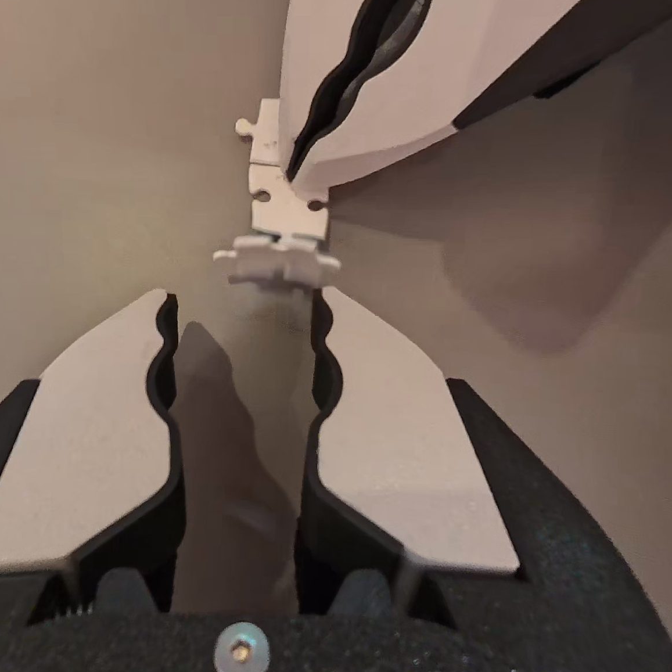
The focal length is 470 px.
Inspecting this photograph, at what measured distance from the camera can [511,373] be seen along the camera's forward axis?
167mm

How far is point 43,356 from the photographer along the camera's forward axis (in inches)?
5.66

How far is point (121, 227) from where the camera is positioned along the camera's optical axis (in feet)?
0.51

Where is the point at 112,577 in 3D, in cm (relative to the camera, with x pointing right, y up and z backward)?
(-2.8, -3.0, -5.5)

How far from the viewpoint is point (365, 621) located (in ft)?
0.17

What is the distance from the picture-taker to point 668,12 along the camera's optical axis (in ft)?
0.33

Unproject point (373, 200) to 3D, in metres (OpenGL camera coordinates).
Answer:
(0.011, 0.047, -0.169)

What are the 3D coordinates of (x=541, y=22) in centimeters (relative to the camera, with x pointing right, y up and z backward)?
(4.1, 6.6, -10.8)

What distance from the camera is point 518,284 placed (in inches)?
6.77

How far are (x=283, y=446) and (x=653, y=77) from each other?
185mm

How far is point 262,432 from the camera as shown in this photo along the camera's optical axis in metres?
0.15

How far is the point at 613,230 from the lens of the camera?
0.589ft

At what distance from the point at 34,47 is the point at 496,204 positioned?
0.592ft

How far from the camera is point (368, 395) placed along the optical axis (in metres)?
0.09

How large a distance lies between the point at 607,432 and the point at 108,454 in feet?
0.51
